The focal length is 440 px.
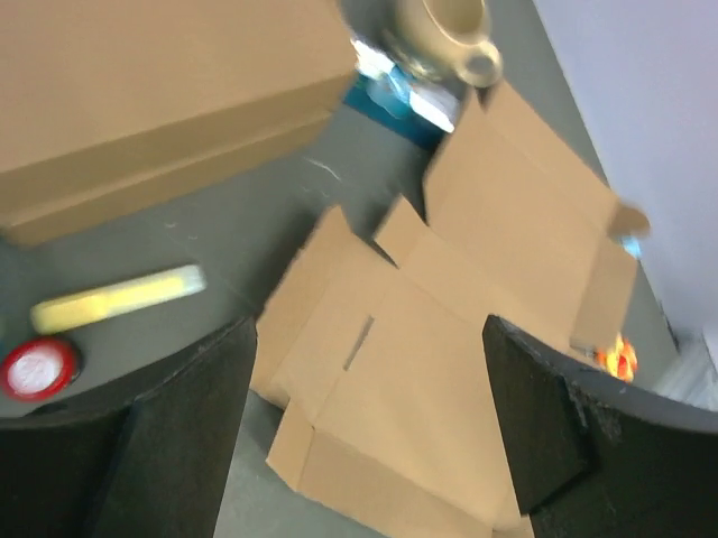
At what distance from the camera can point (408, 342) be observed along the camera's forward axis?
46.7 centimetres

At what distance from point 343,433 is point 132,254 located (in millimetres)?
249

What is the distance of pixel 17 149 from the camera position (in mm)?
224

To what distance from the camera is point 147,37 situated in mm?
259

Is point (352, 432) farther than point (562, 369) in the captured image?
Yes

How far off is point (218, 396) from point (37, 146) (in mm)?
201

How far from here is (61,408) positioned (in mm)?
75

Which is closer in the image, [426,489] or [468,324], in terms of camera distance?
[426,489]

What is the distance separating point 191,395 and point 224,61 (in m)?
0.25

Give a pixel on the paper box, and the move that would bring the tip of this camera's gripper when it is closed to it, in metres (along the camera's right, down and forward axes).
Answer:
(449, 336), offset (0.094, 0.056, 0.344)

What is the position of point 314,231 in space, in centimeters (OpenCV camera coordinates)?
(-4.4, -3.4, 39.1)

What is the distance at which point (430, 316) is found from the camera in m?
0.48

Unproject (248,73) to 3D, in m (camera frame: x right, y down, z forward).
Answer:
(-0.076, -0.129, 0.286)

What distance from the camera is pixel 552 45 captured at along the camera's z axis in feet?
2.22

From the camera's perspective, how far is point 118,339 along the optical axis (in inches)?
13.50

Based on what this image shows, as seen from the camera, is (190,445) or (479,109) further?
(479,109)

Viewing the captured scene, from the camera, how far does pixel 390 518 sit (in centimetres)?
43.5
